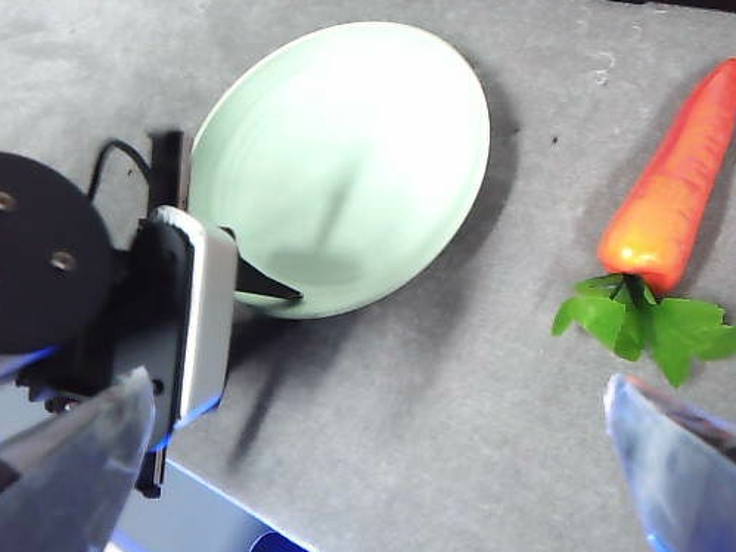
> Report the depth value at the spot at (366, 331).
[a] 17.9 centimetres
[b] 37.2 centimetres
b
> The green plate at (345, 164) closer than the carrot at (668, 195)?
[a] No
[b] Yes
a
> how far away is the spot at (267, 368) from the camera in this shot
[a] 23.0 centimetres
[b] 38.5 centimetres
b
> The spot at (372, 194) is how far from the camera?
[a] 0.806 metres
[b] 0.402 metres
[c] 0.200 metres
b
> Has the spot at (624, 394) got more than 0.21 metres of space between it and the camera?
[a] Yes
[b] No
b
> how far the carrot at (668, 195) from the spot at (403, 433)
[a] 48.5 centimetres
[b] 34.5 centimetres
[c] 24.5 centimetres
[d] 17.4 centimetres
d
